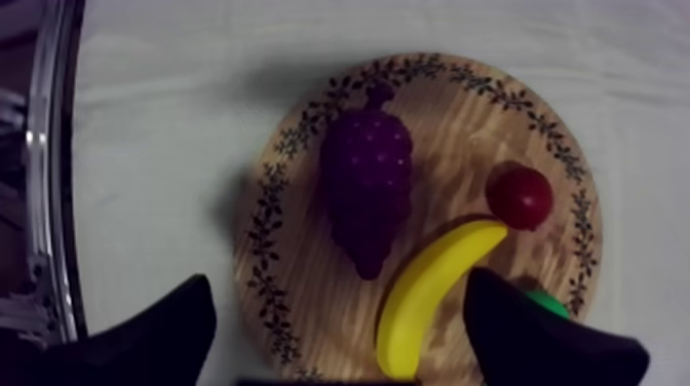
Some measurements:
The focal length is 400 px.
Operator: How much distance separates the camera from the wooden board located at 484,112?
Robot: ~317 mm
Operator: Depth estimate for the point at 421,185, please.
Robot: ~313 mm
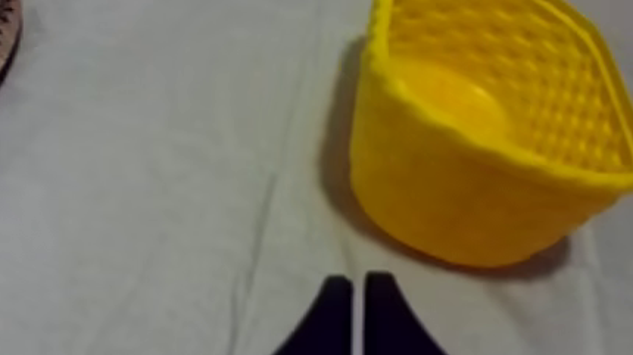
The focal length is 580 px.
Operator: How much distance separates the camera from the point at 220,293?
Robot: ~297 mm
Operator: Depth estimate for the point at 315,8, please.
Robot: ~495 mm
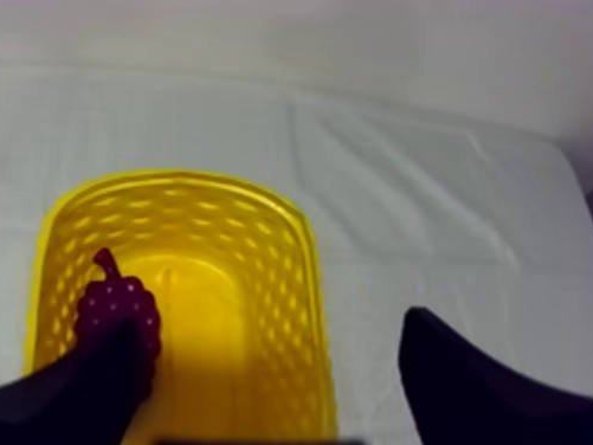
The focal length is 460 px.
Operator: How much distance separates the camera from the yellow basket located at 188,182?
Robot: ~323 mm
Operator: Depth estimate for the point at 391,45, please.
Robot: ~514 mm
